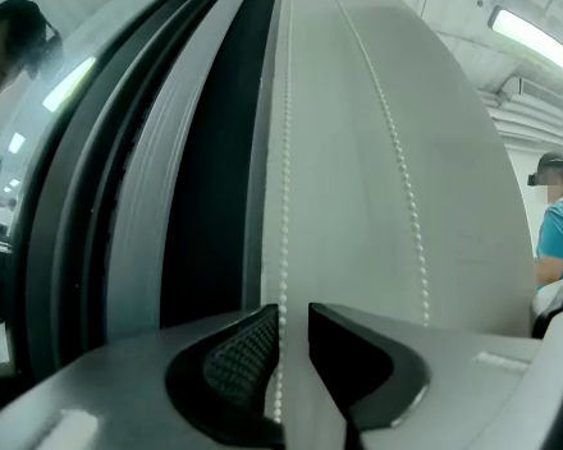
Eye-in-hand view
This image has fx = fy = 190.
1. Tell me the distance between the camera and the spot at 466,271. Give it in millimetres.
123 millimetres.
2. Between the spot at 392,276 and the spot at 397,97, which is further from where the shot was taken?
The spot at 397,97.
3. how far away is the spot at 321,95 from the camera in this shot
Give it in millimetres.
158 millimetres.
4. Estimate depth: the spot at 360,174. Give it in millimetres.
143 millimetres.
